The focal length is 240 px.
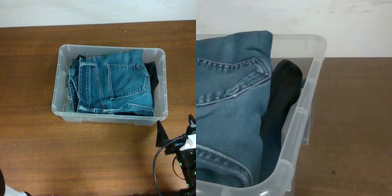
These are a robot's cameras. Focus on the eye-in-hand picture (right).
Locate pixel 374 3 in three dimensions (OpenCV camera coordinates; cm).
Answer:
(17.8, -21.2, 53.4)

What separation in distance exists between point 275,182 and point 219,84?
15.7cm

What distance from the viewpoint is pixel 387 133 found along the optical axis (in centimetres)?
37.2

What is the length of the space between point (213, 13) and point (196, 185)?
548 mm

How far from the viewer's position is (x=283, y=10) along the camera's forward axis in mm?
567

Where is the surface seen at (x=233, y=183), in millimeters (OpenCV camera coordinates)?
(-46, 64, 178)

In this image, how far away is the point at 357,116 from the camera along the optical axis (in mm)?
409

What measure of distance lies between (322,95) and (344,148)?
14.5 cm

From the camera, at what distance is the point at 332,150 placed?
346 millimetres

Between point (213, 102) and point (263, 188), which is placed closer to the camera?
point (263, 188)

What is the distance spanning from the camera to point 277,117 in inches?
9.30

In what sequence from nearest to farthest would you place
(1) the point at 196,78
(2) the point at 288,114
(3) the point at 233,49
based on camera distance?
1. (2) the point at 288,114
2. (1) the point at 196,78
3. (3) the point at 233,49

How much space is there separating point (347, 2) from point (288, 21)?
5.72 inches

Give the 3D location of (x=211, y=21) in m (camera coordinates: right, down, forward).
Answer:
(-0.216, -0.201, 0.602)

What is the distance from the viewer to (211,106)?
0.21m

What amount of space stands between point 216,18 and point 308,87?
1.550 ft

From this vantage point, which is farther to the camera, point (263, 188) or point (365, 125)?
point (365, 125)

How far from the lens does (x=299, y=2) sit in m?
0.55

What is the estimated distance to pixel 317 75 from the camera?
0.797 ft

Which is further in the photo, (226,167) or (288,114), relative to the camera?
(288,114)

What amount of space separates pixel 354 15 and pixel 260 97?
16.19 inches

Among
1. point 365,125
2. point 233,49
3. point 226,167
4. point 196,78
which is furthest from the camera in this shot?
point 365,125

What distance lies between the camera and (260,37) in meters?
0.34
